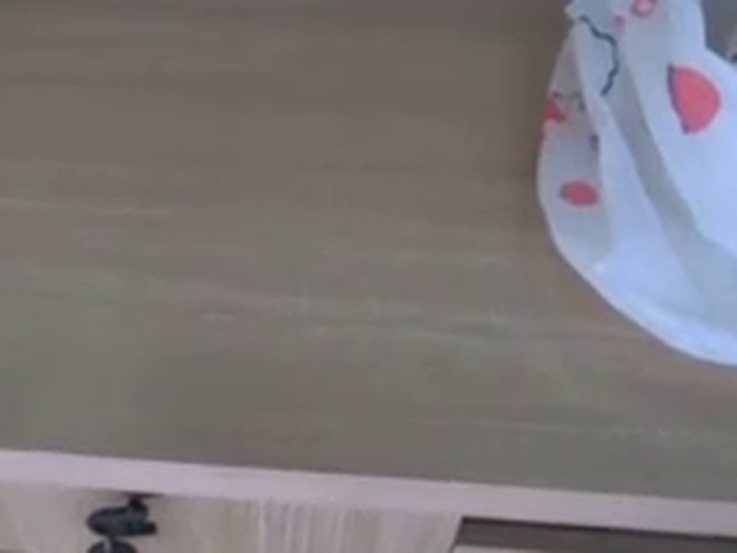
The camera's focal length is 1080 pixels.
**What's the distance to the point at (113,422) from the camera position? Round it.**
42 centimeters.

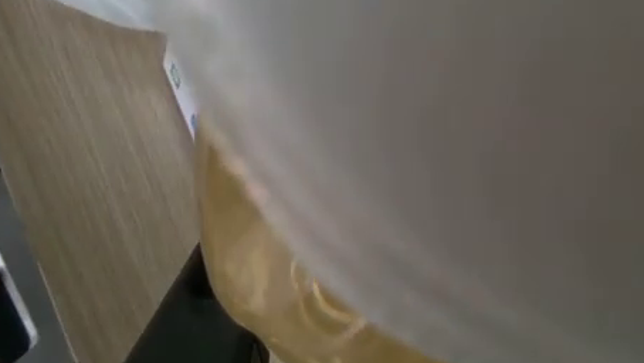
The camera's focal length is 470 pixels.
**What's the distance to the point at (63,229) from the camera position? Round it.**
32 centimeters.

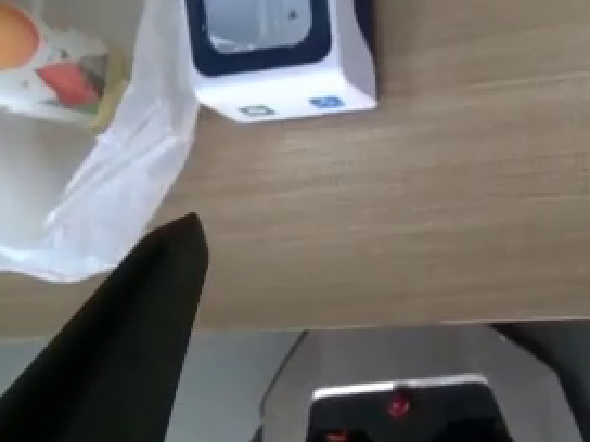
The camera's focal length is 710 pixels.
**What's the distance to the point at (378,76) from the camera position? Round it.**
42 centimeters.

